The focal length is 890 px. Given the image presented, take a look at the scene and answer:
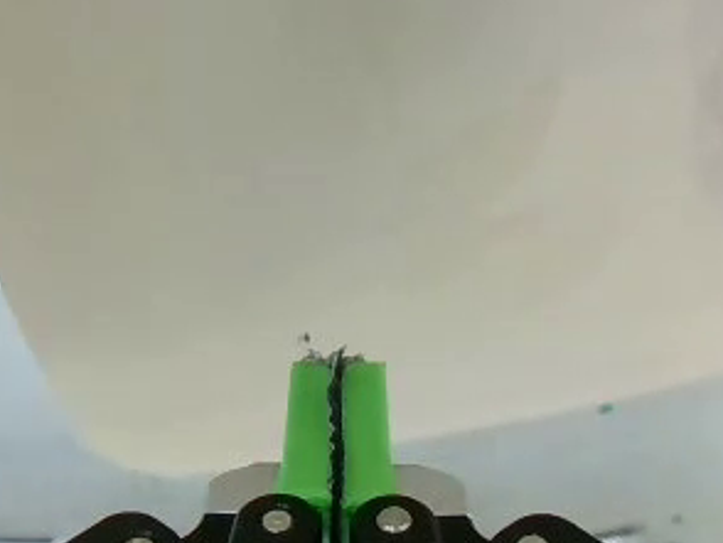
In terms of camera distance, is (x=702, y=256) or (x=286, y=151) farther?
(x=702, y=256)

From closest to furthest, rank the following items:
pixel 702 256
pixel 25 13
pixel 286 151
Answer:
pixel 25 13 → pixel 286 151 → pixel 702 256

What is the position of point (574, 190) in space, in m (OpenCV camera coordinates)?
(0.099, -0.036, 0.405)

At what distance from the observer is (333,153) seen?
38.9 cm

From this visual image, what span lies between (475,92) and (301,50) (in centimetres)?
7.8

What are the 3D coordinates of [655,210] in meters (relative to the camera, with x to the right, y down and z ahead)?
(0.142, -0.027, 0.414)

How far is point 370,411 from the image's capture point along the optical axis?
0.131m

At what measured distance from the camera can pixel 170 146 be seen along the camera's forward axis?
38.2cm

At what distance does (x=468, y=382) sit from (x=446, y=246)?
0.083 metres

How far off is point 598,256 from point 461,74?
0.390 ft

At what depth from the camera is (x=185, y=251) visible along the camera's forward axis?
411 millimetres

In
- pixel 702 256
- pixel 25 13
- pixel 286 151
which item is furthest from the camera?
pixel 702 256

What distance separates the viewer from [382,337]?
0.443 meters

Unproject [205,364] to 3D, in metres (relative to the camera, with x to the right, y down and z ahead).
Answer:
(-0.078, 0.048, 0.446)

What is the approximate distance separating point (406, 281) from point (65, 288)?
166 mm

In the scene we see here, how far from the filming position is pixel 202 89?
369mm

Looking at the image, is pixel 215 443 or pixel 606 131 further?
pixel 215 443

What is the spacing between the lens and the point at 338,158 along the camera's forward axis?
1.282 feet

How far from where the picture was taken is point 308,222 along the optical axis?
407 mm

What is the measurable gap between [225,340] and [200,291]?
31 mm

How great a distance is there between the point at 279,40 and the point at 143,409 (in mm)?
213

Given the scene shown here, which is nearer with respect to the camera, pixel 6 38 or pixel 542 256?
pixel 6 38

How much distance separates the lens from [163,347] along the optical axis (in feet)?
1.440
